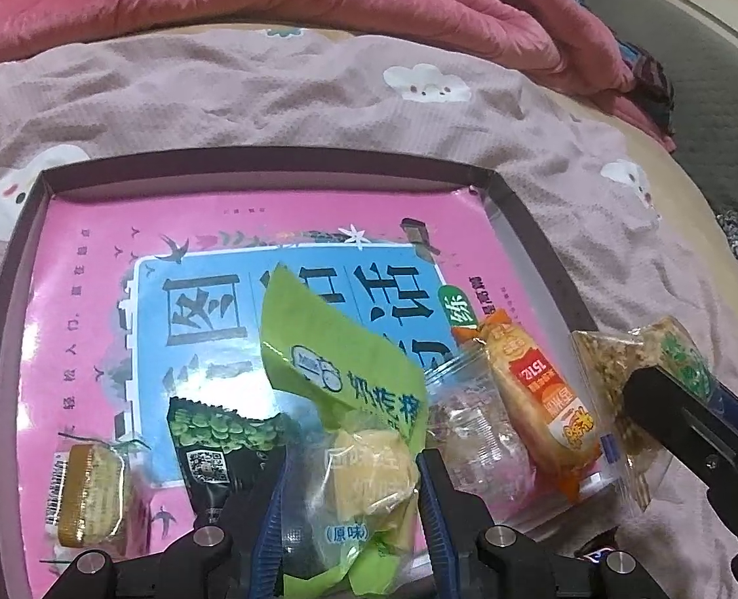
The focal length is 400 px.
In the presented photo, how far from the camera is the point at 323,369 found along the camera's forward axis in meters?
0.108

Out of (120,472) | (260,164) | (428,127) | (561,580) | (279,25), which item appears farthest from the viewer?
(279,25)

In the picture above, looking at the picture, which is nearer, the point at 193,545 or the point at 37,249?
the point at 193,545

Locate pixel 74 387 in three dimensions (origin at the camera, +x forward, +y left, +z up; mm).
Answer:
(136, 126, -33)

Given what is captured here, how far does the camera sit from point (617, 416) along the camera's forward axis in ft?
0.366

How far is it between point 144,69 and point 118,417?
306mm

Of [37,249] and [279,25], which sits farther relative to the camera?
[279,25]

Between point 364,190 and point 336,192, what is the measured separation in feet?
0.066

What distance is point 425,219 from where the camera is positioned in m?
0.263

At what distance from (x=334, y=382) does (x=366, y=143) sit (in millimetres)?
222

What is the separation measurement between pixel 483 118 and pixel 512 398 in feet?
1.032

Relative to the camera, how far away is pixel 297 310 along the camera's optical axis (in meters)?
0.114

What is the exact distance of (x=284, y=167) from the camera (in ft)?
0.766

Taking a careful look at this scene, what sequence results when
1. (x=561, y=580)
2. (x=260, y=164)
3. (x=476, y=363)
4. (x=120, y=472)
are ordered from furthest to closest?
1. (x=260, y=164)
2. (x=476, y=363)
3. (x=120, y=472)
4. (x=561, y=580)

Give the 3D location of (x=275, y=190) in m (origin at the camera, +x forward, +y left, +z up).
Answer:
(0.238, 0.056, 0.068)

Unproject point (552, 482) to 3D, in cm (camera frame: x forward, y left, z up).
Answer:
(16.6, -9.0, -8.5)

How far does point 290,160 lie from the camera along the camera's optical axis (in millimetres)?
232

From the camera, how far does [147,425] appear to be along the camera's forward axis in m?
0.139

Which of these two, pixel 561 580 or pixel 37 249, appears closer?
pixel 561 580

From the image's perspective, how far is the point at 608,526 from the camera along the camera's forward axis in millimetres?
167

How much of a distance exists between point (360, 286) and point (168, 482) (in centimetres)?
13.4

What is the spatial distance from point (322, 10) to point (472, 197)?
1.528 ft

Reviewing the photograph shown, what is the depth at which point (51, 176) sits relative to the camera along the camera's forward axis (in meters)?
0.167
